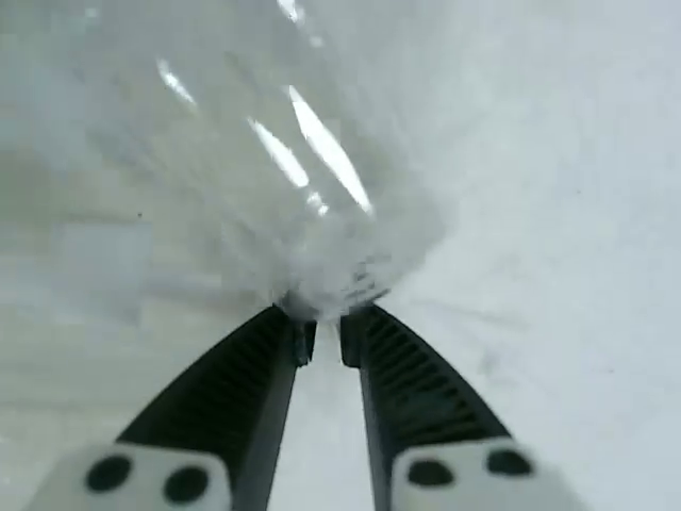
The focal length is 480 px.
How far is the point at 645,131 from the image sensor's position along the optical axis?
0.118 m

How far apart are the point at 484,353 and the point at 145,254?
97mm

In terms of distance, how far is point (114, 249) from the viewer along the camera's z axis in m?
0.119

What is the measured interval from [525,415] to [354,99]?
10.7 centimetres

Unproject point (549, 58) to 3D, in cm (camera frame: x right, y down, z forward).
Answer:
(4.5, -4.5, 10.9)

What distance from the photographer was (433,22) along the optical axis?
10.4 cm

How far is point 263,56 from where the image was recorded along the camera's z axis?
0.350ft

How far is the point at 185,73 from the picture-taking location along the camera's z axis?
105mm

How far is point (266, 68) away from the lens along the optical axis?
0.355 ft

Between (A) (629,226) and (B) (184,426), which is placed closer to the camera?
(B) (184,426)

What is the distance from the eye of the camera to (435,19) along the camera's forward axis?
104 millimetres

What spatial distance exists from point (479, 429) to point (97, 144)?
0.101 m

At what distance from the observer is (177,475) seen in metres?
0.073

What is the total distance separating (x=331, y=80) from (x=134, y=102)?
1.73 inches

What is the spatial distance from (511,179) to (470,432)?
0.208 ft

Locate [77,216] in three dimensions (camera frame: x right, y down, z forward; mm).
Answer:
(-65, -9, 115)

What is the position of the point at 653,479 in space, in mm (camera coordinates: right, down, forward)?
(105, 77, 165)

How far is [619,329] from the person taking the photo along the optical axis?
0.140 meters

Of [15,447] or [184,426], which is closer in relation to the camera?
[184,426]

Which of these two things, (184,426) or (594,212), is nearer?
(184,426)

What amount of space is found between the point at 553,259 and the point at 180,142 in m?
0.099
